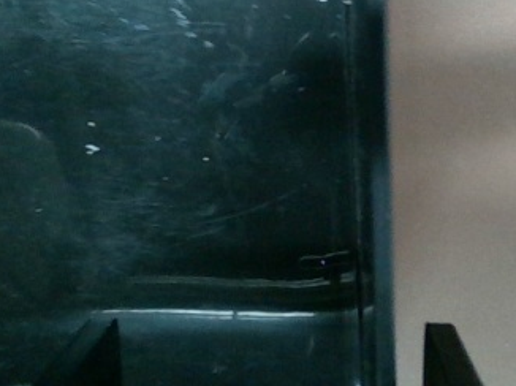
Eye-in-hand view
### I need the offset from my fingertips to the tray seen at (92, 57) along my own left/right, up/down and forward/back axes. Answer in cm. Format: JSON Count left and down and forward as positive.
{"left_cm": 6.7, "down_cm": -7.6, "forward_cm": 5.8}

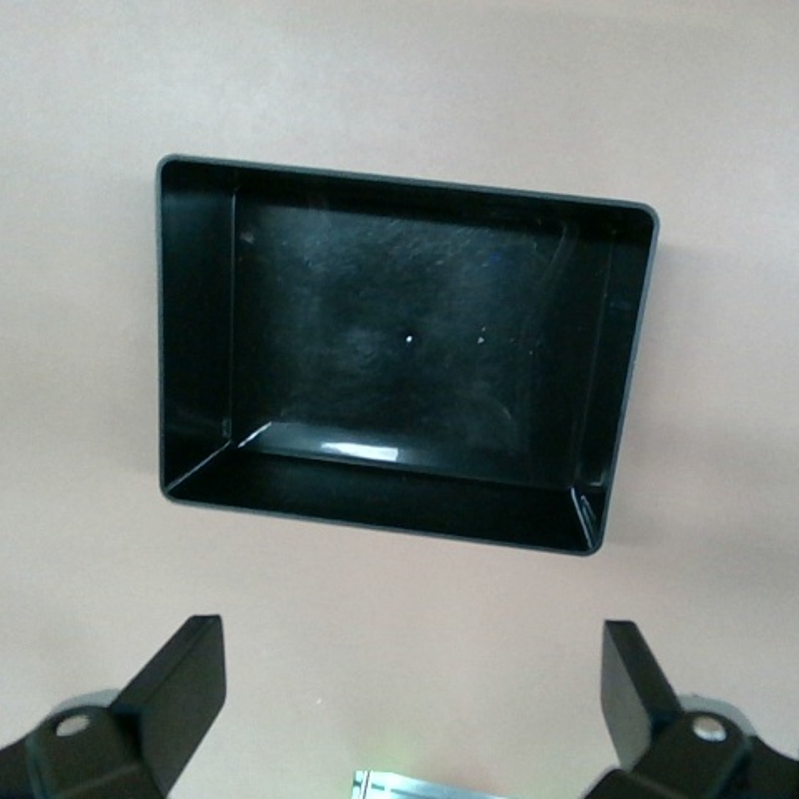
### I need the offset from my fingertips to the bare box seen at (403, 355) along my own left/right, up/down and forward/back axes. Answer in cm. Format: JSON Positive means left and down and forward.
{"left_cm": 3.3, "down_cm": -5.5, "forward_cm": 37.3}

